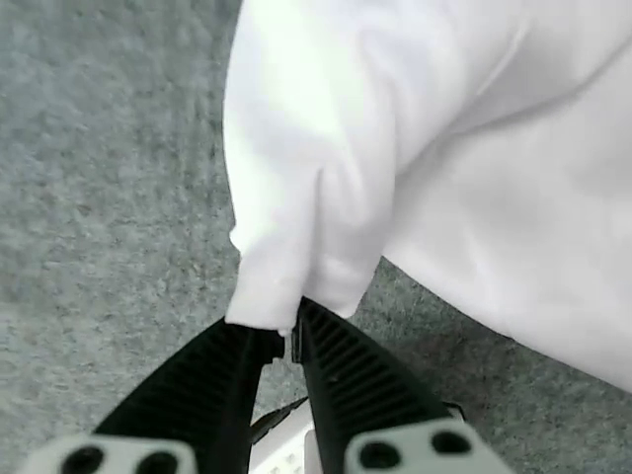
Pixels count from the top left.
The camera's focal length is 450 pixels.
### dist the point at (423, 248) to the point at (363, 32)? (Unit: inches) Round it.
approximately 3 in

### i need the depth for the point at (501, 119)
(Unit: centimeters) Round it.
approximately 14 cm

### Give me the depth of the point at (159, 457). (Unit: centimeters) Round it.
approximately 7 cm

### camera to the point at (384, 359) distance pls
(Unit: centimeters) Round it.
approximately 10 cm

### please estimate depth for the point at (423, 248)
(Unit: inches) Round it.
approximately 6 in

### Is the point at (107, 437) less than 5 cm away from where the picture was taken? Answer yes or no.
no

